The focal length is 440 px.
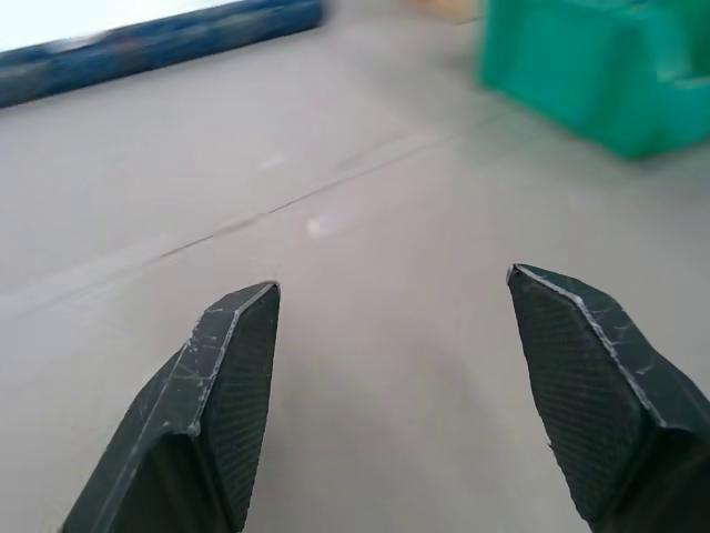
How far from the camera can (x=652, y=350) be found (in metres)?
0.06

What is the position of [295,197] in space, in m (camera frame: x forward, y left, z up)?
(0.256, 0.035, 0.041)

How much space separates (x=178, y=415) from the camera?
2.31 inches

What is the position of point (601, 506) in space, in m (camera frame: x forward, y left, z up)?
(0.066, -0.037, -0.036)

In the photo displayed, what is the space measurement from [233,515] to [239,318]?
0.03 m

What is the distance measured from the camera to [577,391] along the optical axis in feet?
0.24

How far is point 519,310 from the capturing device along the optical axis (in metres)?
0.10

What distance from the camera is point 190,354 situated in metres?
0.07

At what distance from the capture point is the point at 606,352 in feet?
0.21

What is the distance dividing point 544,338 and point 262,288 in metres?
0.06

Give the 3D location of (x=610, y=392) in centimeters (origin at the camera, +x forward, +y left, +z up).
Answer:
(6.3, -3.7, -1.8)

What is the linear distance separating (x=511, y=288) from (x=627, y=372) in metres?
0.04

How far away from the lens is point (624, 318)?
0.227 feet

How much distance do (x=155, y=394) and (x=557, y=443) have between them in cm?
6.9

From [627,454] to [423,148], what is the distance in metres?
0.25

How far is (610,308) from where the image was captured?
71 mm

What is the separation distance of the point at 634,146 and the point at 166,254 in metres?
0.26

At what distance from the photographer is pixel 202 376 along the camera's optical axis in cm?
6.3
